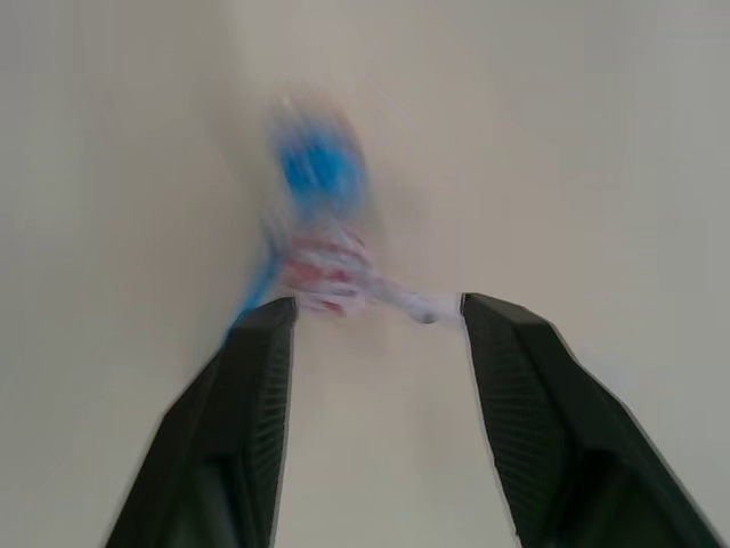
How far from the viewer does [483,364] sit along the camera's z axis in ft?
0.294

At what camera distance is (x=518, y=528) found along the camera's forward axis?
74 millimetres

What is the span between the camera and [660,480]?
0.203ft

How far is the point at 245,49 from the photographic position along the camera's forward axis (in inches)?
5.71

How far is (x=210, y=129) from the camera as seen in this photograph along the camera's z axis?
0.138 metres

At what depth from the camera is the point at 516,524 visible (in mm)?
82

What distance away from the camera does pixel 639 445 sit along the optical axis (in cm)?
6.3

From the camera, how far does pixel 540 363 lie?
6.8 cm

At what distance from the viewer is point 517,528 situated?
0.074 meters
